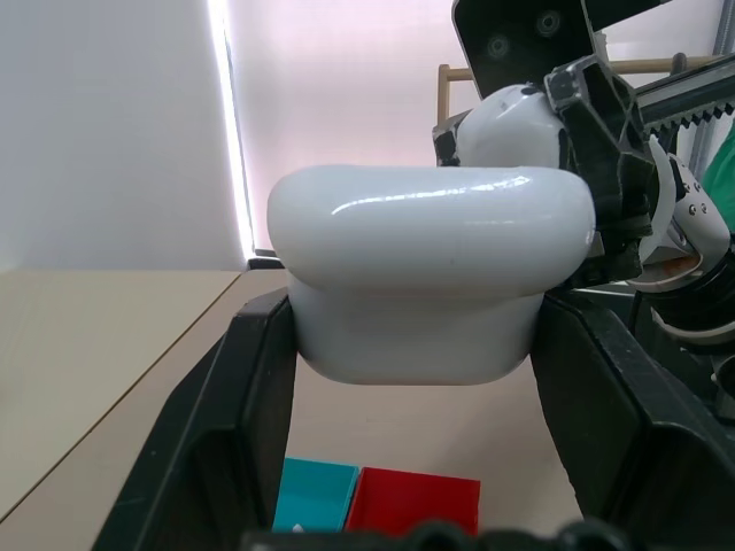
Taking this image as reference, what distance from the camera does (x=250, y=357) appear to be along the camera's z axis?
0.232 ft

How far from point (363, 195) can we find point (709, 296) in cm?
22.8

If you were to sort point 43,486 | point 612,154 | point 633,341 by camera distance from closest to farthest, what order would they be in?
point 633,341 → point 612,154 → point 43,486

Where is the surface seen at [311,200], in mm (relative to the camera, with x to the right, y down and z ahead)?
(-8, -12, 72)

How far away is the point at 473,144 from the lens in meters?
0.118

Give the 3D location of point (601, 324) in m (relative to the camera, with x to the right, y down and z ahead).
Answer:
(0.039, 0.008, 0.075)

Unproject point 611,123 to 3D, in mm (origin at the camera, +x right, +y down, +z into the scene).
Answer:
(54, -34, 97)

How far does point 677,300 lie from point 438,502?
0.174 m

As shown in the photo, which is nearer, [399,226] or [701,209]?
[399,226]

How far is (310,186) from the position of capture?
0.074 metres

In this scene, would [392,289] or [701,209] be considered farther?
[701,209]

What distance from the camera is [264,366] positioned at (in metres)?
0.071

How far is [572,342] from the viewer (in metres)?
0.077

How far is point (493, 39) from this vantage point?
146mm

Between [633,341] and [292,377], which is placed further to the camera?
[292,377]

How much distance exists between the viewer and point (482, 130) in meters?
0.114

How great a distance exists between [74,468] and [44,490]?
2.2 cm

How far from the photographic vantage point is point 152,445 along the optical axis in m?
0.061

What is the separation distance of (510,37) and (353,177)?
0.104 meters

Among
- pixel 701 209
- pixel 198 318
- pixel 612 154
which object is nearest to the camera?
pixel 612 154

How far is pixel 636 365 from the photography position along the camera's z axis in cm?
6.5

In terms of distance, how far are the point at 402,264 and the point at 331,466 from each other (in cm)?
23.8
